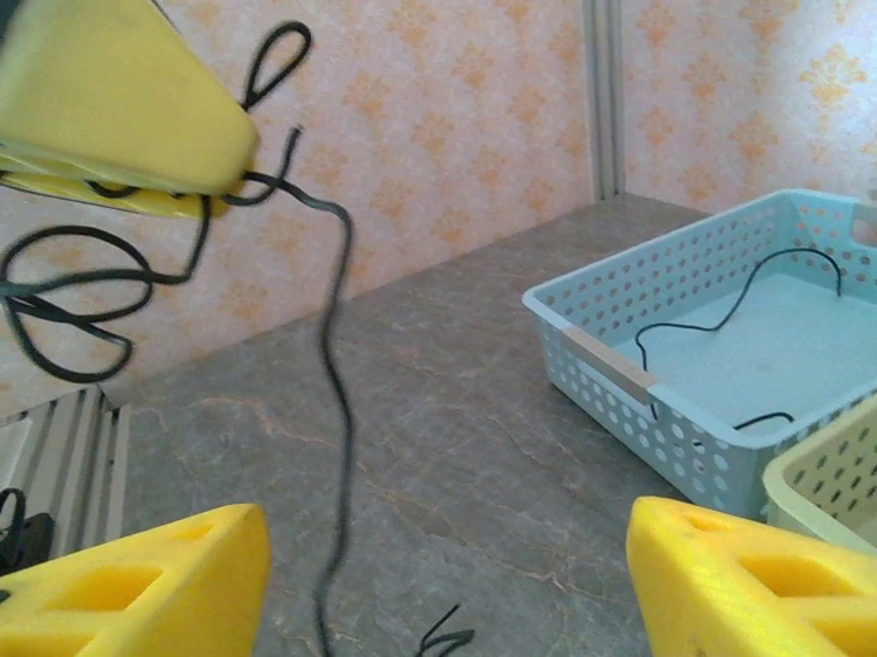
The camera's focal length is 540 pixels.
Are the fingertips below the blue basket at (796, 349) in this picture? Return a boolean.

true

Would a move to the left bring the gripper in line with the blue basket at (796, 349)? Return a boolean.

false

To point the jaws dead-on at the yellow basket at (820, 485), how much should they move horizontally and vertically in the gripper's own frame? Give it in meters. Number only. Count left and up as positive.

(-0.178, -0.107)

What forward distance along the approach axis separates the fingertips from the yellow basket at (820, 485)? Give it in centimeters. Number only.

12.5

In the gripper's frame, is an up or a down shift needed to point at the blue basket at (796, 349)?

down

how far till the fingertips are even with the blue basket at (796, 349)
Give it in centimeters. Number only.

29.4

